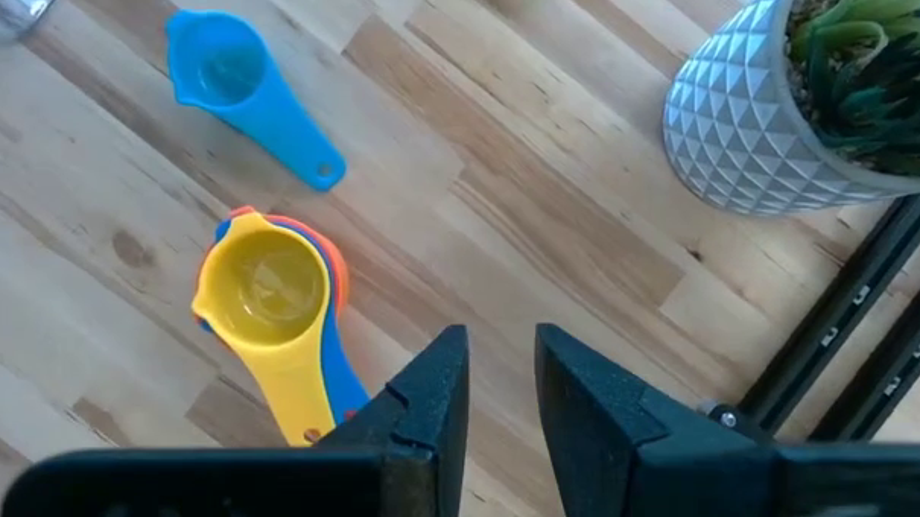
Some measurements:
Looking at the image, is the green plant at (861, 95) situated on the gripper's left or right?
right
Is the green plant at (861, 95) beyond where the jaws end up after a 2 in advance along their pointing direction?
yes
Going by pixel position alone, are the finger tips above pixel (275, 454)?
yes
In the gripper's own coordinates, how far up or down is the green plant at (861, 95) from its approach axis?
up 1.9 in
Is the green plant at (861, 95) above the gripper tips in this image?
yes
